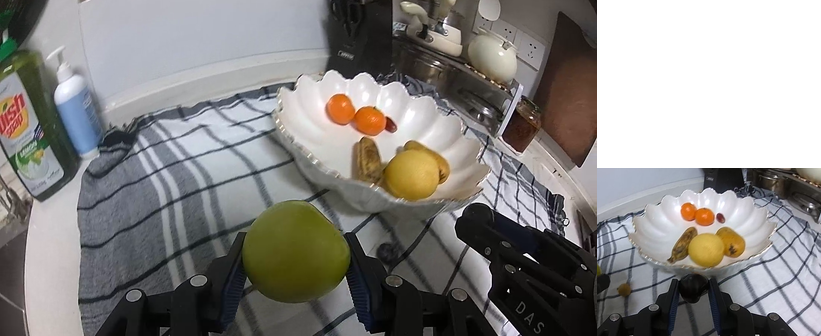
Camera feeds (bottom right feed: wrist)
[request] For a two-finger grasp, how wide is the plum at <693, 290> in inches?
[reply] Around 0.9 in across.
